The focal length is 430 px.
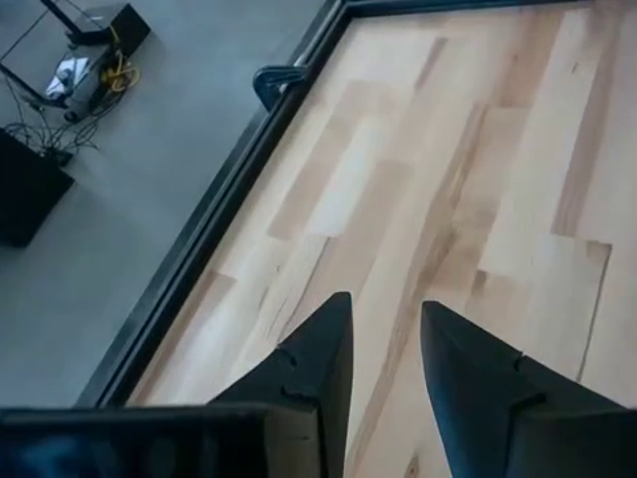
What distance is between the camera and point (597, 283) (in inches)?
11.40

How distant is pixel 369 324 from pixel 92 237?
2.167m

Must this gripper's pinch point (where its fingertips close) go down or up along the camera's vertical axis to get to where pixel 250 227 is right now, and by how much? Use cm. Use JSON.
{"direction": "up", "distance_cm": 3.2}

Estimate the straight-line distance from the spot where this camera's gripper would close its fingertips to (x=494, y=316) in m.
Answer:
0.235

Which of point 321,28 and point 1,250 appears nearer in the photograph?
point 321,28

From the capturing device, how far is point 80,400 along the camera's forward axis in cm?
167.5

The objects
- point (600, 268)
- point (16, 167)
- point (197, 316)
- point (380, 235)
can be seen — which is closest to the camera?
point (600, 268)

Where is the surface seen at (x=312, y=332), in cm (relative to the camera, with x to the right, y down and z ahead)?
(-0.1, 1.8, 8.4)

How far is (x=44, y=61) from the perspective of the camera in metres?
3.265

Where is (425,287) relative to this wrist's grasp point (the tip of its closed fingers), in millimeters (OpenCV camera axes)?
(70, 20, 238)

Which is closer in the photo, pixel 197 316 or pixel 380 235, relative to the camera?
pixel 380 235

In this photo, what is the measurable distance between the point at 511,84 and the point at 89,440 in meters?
0.463

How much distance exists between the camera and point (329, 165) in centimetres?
46.5

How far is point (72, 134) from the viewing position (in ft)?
9.165

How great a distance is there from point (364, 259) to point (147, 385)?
24.1 cm

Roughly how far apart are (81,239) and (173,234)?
24.29 inches

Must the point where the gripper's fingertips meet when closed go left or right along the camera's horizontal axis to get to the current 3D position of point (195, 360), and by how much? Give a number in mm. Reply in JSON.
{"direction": "left", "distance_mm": 133}

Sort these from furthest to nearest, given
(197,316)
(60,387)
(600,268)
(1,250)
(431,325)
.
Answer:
(1,250) → (60,387) → (197,316) → (600,268) → (431,325)

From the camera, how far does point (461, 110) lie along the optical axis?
42.4cm

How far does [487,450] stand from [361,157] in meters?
0.403

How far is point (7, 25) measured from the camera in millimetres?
3874

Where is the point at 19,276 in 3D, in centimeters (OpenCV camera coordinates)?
(-152.6, 19.4, 228.3)

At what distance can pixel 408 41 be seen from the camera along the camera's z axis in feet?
1.681

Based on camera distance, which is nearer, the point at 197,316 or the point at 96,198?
the point at 197,316

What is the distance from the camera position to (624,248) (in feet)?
0.961

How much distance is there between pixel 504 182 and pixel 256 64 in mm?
2236

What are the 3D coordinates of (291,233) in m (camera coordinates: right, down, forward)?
(-0.027, -0.006, 0.440)
